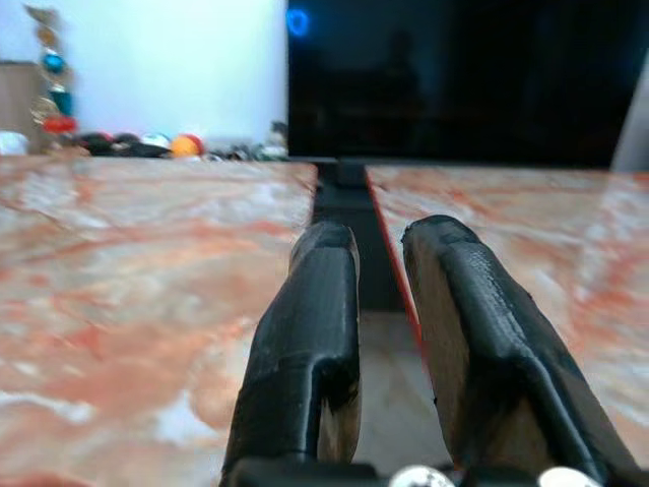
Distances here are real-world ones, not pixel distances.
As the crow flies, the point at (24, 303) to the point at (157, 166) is 22.1 inches.
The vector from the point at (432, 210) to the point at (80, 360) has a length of 20.1 inches.
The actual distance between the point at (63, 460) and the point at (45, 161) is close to 33.5 inches.
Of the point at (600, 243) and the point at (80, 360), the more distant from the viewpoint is the point at (600, 243).
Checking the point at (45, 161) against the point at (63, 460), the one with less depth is the point at (63, 460).
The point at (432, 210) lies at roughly 25.6 inches from the camera.
